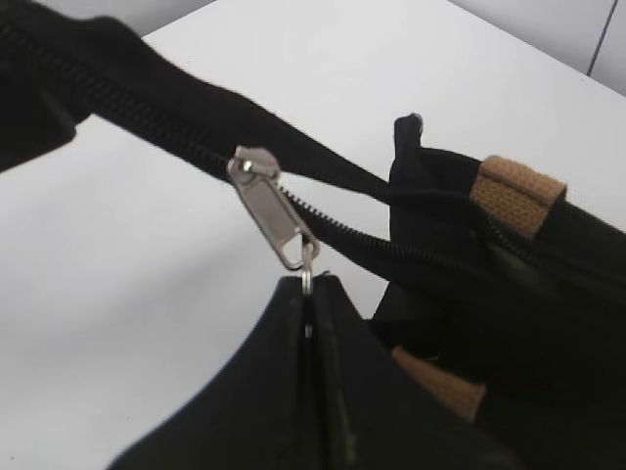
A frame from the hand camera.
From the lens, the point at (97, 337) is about 342 mm away.
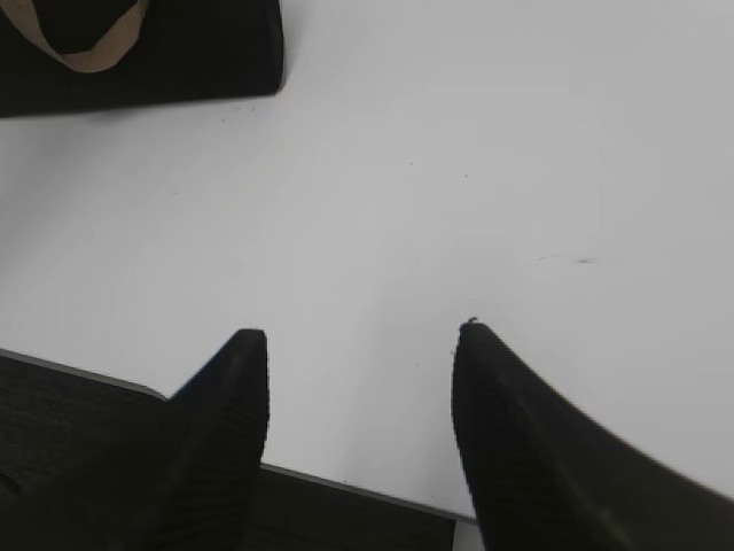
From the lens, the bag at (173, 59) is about 359 mm away.
